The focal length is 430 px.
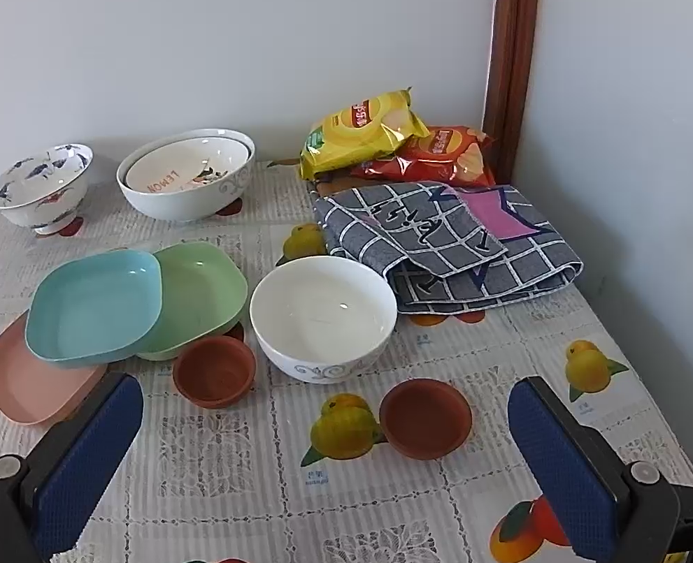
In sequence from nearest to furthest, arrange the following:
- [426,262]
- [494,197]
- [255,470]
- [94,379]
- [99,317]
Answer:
[255,470] → [94,379] → [99,317] → [426,262] → [494,197]

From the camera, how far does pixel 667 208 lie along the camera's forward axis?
421 mm

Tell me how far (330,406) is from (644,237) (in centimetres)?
45.3

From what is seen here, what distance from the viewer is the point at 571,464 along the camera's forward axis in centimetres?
7.8

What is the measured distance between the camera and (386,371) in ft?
1.255

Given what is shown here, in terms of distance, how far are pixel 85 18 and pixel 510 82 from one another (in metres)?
0.704

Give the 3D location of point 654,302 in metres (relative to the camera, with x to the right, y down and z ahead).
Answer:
(0.411, 0.035, 0.467)

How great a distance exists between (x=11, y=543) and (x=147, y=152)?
2.074ft

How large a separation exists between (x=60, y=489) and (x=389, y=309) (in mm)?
317

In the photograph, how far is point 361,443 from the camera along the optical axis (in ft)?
1.082

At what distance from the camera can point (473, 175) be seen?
54.1 cm

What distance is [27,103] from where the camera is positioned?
0.515 meters

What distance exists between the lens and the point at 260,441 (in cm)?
32.8

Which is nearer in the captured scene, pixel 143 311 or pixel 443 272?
pixel 143 311

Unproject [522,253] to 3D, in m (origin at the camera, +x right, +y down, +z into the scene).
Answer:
(0.196, -0.029, 0.452)

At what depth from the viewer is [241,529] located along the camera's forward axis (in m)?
0.272

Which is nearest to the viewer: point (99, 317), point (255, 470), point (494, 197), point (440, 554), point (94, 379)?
point (440, 554)

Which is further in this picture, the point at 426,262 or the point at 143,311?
the point at 426,262

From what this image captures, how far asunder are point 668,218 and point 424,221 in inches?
12.56

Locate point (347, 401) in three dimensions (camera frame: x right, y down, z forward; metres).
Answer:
(0.001, 0.103, 0.360)

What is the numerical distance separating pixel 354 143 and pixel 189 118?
277 millimetres

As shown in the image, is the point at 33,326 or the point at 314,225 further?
the point at 314,225

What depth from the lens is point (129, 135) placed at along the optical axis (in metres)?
0.605
